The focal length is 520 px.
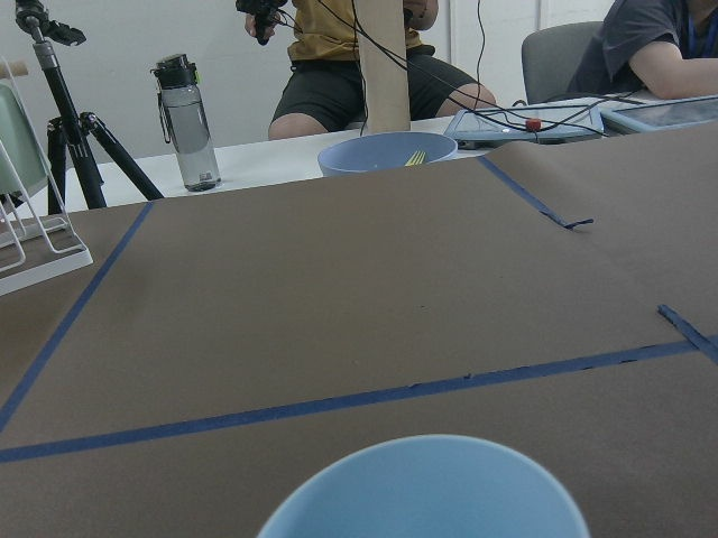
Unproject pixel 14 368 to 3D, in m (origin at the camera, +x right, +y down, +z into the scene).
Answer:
(-0.230, 0.064, 0.346)

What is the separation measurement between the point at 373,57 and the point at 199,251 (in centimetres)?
80.6

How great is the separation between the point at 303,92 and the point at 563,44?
81.3cm

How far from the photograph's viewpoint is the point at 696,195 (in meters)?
0.475

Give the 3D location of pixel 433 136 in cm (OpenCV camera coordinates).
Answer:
(11.1, -20.5, 78.5)

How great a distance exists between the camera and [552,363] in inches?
11.61

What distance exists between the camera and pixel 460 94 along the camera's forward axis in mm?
1323

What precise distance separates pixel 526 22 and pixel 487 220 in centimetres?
227.6

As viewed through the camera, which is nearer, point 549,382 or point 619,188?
point 549,382

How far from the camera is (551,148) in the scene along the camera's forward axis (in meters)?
0.641

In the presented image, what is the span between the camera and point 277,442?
0.867 feet

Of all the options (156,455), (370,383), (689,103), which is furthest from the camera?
(689,103)

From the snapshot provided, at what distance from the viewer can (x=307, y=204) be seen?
0.560m

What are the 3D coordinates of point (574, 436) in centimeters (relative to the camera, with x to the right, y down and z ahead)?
(10.2, 7.8, 24.7)

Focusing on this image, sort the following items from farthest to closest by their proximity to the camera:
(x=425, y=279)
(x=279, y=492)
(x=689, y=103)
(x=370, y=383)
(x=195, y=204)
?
1. (x=689, y=103)
2. (x=195, y=204)
3. (x=425, y=279)
4. (x=370, y=383)
5. (x=279, y=492)

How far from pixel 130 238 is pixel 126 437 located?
29.9cm

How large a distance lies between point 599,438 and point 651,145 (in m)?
0.491

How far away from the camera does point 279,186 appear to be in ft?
2.039

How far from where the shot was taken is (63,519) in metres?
0.236

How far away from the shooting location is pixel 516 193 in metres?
0.527

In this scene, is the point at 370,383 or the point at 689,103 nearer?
the point at 370,383

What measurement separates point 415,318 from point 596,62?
123.1 cm

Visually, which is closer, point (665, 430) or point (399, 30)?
point (665, 430)
